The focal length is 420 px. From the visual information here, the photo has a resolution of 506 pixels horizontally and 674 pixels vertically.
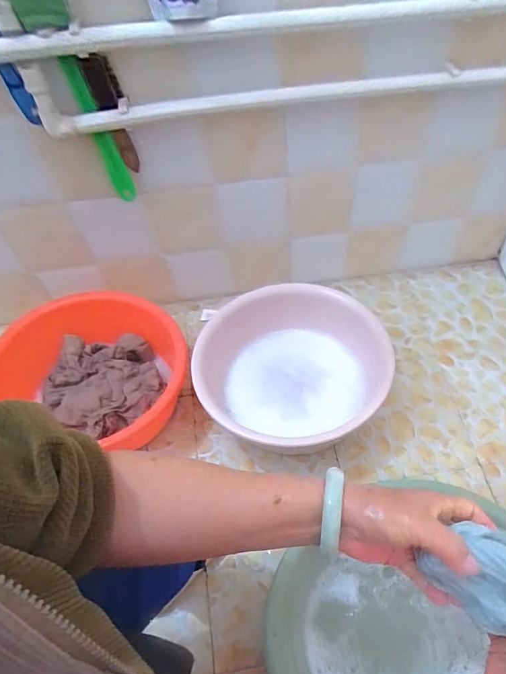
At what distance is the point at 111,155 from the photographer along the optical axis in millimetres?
958

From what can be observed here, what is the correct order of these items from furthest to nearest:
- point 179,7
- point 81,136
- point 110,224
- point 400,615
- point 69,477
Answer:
1. point 110,224
2. point 81,136
3. point 179,7
4. point 400,615
5. point 69,477

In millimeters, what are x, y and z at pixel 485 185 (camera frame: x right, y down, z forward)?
(543, -312, 1033)

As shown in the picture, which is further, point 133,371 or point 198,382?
point 133,371

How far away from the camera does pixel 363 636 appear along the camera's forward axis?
576 mm

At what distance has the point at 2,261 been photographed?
1.095 meters

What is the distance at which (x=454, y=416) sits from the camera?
892 mm

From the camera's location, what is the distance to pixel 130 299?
1.045 metres

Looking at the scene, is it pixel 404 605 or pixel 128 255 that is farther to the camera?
pixel 128 255

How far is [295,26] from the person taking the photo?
0.825m

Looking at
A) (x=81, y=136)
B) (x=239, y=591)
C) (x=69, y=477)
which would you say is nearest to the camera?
(x=69, y=477)

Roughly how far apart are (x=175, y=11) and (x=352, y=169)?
40.7 centimetres

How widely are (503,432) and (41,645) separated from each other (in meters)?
0.958

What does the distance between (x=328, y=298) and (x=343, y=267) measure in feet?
0.789

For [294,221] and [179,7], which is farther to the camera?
[294,221]

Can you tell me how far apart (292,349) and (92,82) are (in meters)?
0.563

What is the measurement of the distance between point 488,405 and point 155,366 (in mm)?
776

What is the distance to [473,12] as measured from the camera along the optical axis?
0.788 meters

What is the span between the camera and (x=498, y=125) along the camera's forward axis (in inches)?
36.89

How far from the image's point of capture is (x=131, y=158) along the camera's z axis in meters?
0.975

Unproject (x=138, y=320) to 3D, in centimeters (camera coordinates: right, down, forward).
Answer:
(-24.3, -0.4, 103.8)

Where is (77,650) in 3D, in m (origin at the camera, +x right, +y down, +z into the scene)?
(-0.075, 0.134, 0.158)

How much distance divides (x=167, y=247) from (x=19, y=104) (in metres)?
0.336
